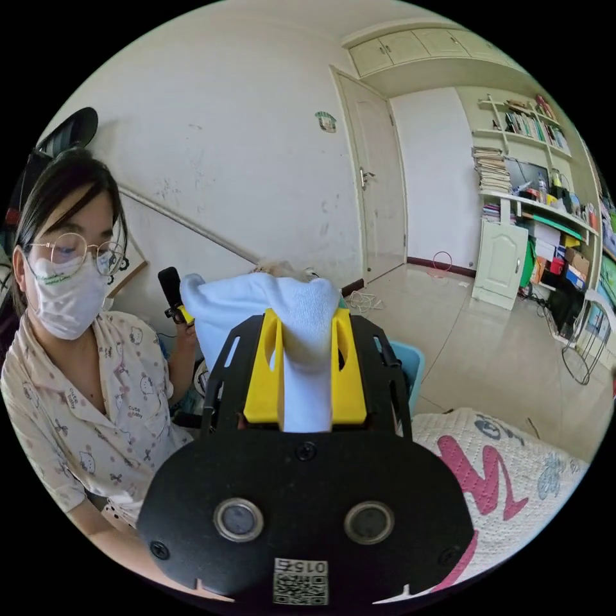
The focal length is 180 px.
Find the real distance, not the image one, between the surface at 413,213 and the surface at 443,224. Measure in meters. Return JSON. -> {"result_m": 0.474}
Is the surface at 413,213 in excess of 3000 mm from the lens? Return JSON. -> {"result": false}
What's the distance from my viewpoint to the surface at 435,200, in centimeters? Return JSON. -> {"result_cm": 178.2}
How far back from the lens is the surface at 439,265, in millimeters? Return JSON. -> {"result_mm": 2167}
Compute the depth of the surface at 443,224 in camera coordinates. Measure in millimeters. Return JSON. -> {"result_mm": 1862}
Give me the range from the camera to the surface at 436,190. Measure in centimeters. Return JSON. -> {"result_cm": 169.2}
